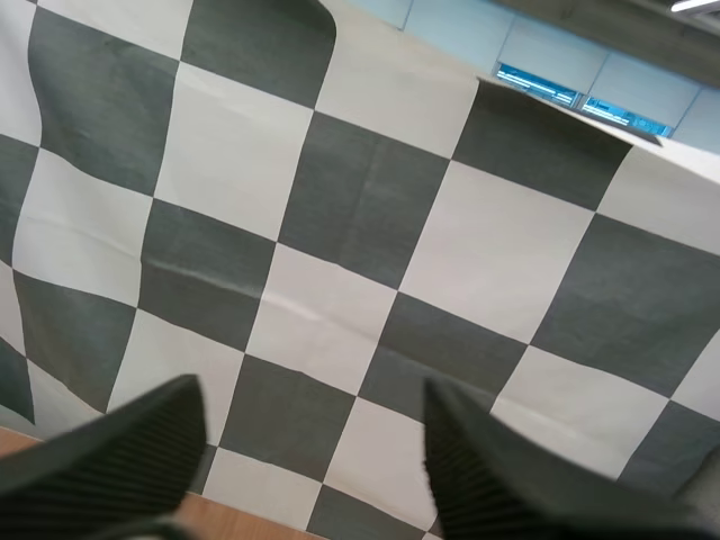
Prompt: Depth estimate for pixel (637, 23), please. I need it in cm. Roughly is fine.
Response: Approximately 354 cm.

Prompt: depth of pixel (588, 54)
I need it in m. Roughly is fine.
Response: It's roughly 3.68 m from the lens.

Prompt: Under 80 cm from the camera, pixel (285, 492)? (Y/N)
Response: Y.

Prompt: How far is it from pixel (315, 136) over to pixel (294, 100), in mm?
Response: ~43 mm

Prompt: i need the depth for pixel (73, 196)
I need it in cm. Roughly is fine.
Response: It's roughly 52 cm from the lens.

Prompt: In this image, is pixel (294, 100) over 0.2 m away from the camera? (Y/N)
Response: Y.

